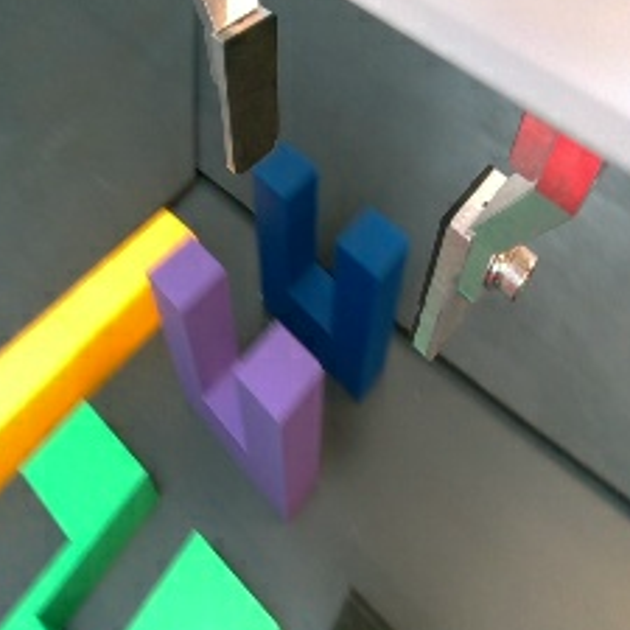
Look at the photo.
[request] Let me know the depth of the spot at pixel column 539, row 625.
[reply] Depth: 0.248 metres.
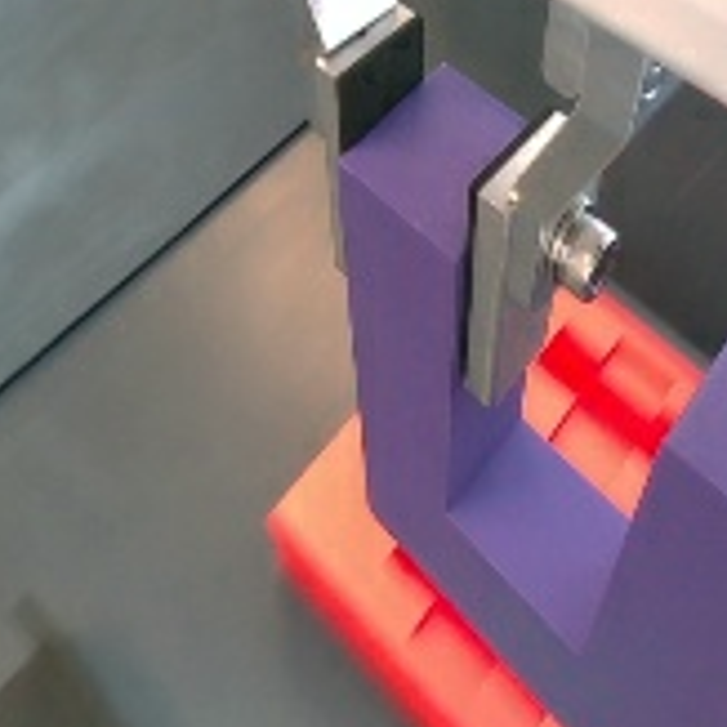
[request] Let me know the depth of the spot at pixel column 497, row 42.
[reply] Depth: 0.545 metres.
